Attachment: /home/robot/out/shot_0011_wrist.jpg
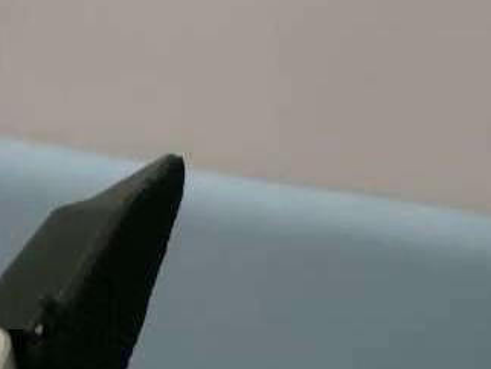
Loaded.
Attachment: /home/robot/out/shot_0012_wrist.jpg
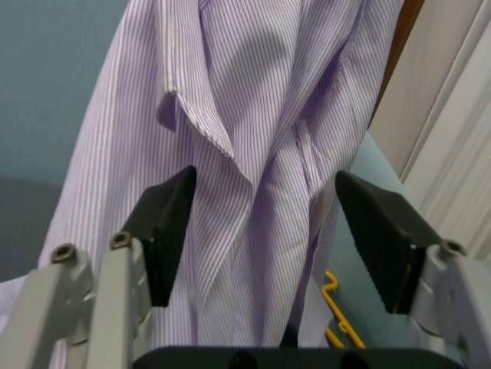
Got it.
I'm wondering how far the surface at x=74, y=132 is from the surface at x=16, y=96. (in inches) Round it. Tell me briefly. About 4 inches apart.
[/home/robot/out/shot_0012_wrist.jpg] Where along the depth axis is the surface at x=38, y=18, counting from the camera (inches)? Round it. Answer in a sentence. It's about 16 inches away.
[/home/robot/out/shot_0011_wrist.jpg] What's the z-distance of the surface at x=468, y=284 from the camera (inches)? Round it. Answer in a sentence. The depth is 24 inches.
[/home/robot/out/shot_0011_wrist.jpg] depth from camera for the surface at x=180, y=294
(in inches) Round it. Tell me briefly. Depth: 26 inches.
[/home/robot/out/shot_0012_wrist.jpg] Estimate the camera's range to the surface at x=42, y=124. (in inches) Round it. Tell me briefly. Around 18 inches.
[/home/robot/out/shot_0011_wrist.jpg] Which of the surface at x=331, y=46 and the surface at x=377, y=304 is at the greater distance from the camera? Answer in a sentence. The surface at x=331, y=46 is the more distant one.
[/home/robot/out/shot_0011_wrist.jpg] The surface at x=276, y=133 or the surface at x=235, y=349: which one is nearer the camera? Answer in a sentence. It's the surface at x=235, y=349.
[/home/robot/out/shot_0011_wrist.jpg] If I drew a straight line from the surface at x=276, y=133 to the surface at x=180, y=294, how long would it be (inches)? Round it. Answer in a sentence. That's roughly 9 inches.
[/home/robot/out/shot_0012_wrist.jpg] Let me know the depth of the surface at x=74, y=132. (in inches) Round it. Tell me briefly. Somewhere near 19 inches.
